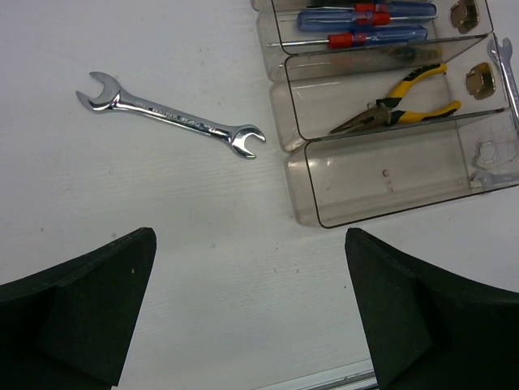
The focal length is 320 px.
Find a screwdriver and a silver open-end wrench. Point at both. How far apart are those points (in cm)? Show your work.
Screwdriver: at (392, 34), depth ≈ 34.6 cm
Silver open-end wrench: at (114, 99), depth ≈ 29.9 cm
Difference across the image ≈ 29.7 cm
Depth difference = 34.6 − 29.9 = 4.7 cm
Total distance = √(difference across the image² + depth difference²) = √(29.7² + 4.7²) = 30.1 cm
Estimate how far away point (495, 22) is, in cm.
39.9
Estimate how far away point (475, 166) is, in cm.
37.0
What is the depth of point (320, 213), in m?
0.33
